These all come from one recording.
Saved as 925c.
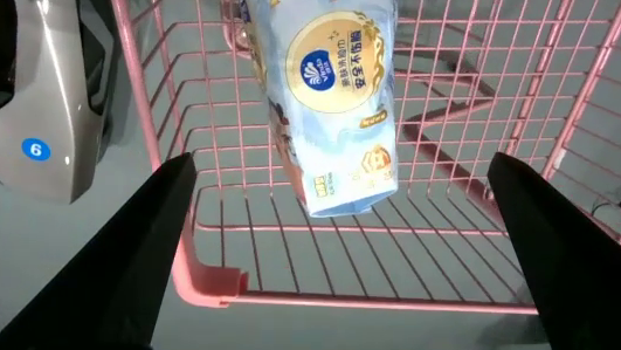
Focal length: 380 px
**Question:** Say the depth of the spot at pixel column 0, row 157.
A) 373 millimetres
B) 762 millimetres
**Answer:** B

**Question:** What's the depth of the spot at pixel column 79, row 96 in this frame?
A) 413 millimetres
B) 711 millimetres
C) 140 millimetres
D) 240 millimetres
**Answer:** B

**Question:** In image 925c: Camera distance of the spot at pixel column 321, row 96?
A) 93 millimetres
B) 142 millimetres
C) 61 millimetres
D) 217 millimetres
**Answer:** D

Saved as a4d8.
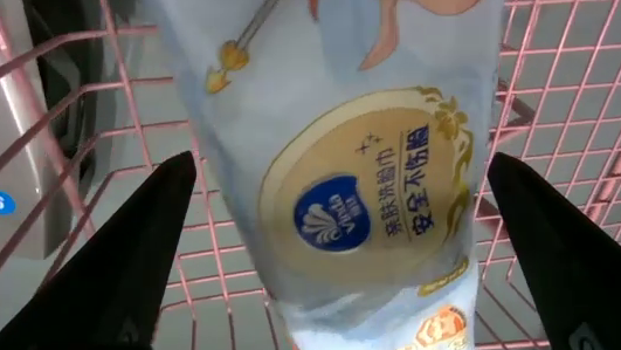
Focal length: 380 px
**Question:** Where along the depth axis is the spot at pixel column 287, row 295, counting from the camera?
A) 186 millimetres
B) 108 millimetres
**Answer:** B

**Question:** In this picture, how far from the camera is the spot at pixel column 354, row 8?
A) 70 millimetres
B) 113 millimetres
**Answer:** A

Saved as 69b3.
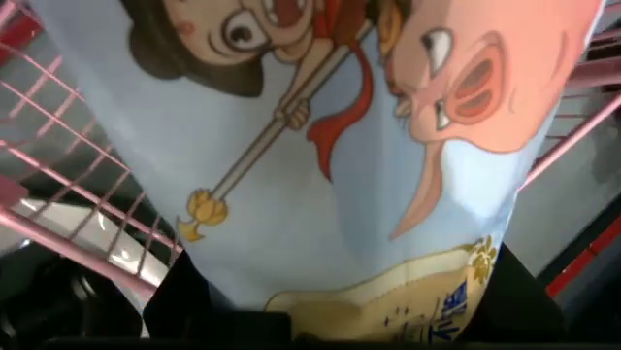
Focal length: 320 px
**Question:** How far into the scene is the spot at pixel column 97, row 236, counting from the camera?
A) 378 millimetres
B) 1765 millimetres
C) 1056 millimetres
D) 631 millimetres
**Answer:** D

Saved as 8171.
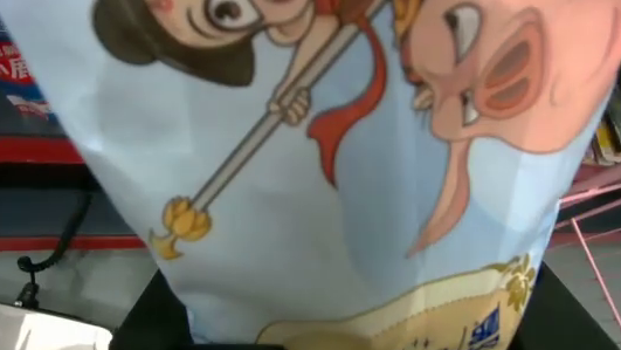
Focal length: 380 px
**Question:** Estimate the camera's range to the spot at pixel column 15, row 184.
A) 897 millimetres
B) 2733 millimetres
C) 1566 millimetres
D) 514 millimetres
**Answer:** A

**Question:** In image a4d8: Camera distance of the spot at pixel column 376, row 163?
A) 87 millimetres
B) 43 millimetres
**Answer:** A

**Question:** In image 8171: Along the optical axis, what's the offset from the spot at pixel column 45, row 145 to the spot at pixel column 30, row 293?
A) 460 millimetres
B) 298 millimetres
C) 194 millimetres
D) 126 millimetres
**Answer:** C

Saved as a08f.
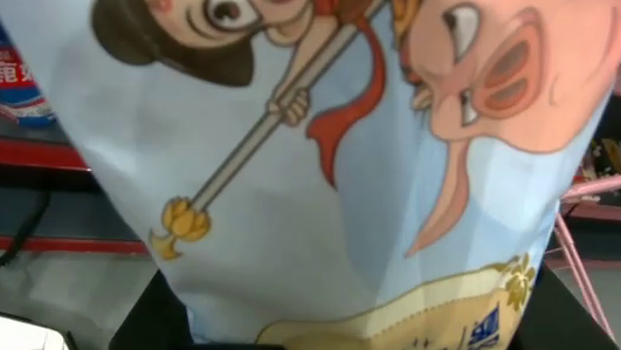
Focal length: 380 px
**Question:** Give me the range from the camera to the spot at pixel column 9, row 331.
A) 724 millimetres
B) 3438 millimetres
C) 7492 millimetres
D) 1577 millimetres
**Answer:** A

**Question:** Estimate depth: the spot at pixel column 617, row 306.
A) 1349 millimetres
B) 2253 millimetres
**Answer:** A

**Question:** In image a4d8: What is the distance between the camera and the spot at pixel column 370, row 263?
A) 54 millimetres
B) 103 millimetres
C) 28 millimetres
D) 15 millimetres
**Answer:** B

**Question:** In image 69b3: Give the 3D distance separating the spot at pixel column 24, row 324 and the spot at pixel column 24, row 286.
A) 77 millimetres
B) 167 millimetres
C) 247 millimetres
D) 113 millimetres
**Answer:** A

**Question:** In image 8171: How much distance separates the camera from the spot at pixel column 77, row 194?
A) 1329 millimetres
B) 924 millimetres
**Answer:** B

